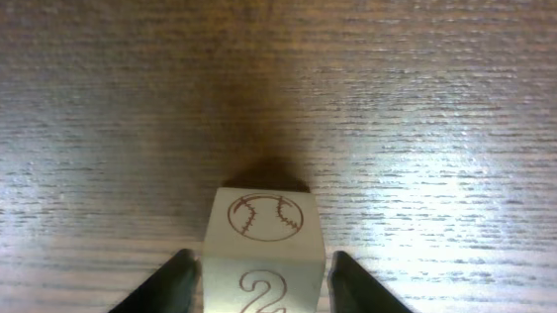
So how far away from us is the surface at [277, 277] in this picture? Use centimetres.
7.8

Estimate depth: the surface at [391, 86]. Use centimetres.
8.8

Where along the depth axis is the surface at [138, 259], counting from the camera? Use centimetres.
11.7

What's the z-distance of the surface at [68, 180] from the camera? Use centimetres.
10.0

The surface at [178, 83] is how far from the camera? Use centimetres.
8.6

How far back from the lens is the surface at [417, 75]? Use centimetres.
8.7

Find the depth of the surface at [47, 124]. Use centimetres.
9.0

